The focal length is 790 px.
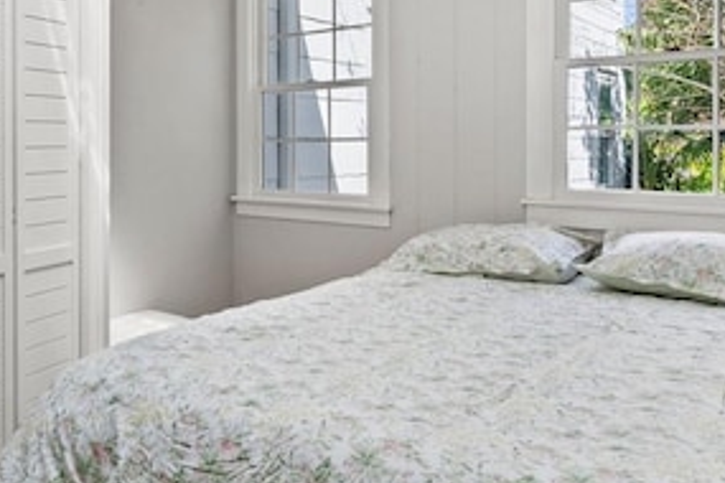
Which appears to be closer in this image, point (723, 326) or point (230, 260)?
point (723, 326)

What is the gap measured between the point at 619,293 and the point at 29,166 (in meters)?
2.09

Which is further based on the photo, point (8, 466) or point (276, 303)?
point (276, 303)

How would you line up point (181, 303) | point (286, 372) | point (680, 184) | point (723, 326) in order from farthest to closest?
1. point (181, 303)
2. point (680, 184)
3. point (723, 326)
4. point (286, 372)

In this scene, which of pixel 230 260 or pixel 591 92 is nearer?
pixel 591 92

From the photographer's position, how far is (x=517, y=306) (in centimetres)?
274

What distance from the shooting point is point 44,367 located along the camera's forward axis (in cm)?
271

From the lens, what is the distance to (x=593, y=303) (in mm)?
2805

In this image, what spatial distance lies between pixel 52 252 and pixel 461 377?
154 centimetres

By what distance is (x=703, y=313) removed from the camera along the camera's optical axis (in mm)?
2688

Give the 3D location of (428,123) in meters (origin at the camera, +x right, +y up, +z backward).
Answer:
(0.29, 0.56, -3.82)

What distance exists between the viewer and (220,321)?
2.28m

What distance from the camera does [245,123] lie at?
14.4ft

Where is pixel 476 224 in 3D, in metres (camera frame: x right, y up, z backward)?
(0.46, 0.08, -3.55)

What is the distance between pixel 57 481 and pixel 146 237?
7.21ft

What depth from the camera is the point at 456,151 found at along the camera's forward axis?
3.76 m

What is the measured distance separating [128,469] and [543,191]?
2355mm

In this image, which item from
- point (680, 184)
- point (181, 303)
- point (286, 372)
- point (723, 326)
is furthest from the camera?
point (181, 303)

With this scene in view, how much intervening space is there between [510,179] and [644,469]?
2.28m

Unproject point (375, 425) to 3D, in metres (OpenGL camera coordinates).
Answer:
(0.01, -0.35, -1.59)

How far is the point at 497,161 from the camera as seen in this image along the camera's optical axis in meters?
3.66

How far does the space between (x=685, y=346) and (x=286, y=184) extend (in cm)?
253

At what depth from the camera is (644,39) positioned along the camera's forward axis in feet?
11.3
